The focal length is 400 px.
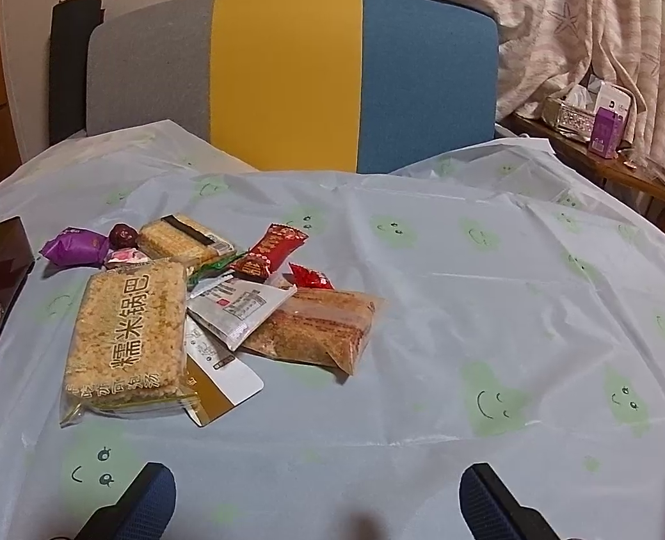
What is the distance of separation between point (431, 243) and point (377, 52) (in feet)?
2.369

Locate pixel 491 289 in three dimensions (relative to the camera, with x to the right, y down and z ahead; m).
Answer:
(0.126, 0.011, 0.297)

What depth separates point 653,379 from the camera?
0.224 metres

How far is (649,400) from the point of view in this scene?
0.205 m

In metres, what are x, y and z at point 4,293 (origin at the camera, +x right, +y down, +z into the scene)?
(-0.268, 0.002, 0.244)

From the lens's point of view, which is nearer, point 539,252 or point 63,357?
point 63,357

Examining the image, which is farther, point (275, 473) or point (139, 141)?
point (139, 141)

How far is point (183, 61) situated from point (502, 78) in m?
0.870

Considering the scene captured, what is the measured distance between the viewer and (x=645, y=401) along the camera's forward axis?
20.4 cm

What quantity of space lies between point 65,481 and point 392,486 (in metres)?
0.157

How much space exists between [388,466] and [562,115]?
1.127 meters

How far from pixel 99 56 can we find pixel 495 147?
101.9cm

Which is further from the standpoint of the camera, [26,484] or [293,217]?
[293,217]

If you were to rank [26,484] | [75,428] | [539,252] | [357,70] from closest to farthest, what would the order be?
[26,484] < [75,428] < [539,252] < [357,70]

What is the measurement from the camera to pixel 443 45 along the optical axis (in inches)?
33.53

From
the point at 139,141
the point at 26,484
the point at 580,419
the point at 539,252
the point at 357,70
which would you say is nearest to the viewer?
the point at 26,484

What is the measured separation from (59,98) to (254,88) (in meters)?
0.601

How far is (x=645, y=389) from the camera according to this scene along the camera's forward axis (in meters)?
0.214

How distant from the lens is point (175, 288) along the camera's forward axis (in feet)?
0.757

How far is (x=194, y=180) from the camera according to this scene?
43.5 centimetres

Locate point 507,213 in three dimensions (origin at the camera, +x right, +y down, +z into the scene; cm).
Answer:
(20.8, -7.6, 44.0)

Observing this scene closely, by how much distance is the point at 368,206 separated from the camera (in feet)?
1.334

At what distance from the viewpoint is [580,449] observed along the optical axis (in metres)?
0.171
